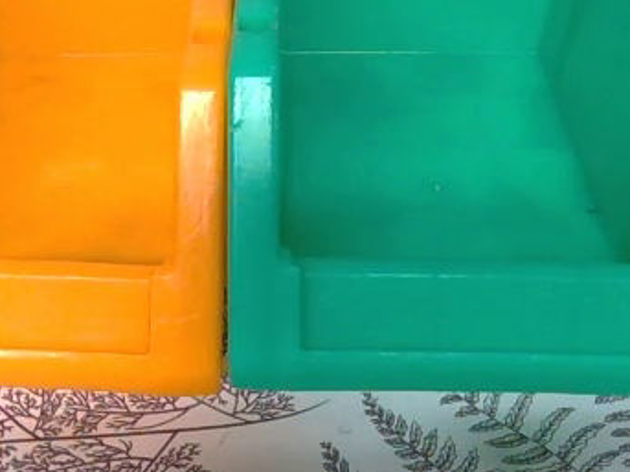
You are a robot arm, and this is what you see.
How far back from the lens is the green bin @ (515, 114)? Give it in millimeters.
266

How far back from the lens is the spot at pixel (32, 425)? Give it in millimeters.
177

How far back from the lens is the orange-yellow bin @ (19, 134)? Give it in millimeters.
253

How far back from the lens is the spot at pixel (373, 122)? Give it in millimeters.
262

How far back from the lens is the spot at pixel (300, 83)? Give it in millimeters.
277

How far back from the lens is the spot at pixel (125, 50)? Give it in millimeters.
286

